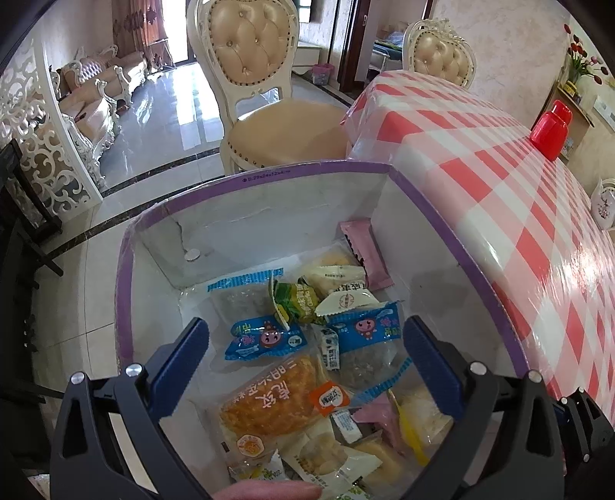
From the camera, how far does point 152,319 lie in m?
0.15

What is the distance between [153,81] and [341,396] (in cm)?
455.0

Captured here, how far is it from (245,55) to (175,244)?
2.643 ft

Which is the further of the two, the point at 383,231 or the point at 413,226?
the point at 383,231

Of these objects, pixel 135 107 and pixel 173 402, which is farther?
pixel 135 107

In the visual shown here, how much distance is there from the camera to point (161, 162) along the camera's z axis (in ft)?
4.34

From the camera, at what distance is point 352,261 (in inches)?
10.35

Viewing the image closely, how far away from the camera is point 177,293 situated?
0.743ft

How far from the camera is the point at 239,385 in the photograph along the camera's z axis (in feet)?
0.60

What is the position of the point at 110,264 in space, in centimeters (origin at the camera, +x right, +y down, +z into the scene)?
(-96.9, 5.5, 87.6)

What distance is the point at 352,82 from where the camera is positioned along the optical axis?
2227mm

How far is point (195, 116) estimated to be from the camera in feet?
5.64

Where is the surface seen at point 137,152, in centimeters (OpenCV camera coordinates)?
(-133.0, -78.6, 138.2)

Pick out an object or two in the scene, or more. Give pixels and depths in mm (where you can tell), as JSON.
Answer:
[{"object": "red jar", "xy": [552, 128]}, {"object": "pink packet", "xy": [365, 249], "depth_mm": 261}, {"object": "red-and-white checked cloth", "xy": [500, 172], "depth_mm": 233}, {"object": "orange bread packet", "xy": [268, 400], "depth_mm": 150}]

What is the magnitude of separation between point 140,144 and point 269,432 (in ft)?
7.00

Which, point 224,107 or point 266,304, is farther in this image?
point 224,107

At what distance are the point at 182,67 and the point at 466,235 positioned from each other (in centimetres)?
506.1

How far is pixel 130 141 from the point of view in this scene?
1.47m
